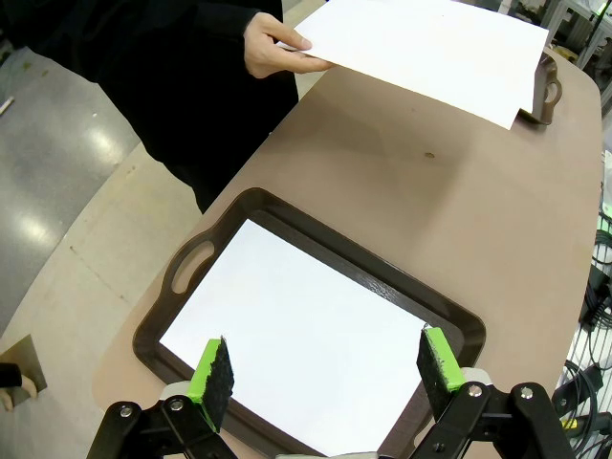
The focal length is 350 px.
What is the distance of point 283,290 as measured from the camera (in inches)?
17.68

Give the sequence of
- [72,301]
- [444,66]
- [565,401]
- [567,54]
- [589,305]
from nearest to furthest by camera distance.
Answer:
[444,66]
[565,401]
[589,305]
[72,301]
[567,54]

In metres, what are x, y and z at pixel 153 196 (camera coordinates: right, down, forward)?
(-0.705, -0.169, 1.509)

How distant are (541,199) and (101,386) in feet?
2.502

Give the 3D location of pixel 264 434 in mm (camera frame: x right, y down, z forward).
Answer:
(-49, 251, 378)

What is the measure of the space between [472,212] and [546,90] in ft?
1.370

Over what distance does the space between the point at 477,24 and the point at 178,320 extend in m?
0.555

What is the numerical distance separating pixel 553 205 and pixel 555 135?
17.9cm

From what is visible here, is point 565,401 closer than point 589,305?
Yes

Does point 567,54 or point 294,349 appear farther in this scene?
point 567,54

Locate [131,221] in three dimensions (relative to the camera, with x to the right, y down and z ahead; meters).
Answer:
(-0.798, -0.052, 1.464)

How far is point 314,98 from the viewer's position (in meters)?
0.578

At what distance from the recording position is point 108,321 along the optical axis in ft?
4.242

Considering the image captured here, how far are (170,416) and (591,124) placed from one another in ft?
2.999

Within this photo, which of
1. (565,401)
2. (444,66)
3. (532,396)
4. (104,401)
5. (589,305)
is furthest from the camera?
(589,305)

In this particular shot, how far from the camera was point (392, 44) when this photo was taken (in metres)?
0.356

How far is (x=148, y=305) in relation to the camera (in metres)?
0.433

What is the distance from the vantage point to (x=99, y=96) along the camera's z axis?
71.40 inches

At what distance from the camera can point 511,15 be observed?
1597 millimetres

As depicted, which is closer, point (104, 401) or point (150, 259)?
point (104, 401)

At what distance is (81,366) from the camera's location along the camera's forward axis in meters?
1.215

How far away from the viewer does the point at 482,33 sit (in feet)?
1.107

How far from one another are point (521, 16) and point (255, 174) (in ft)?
9.728
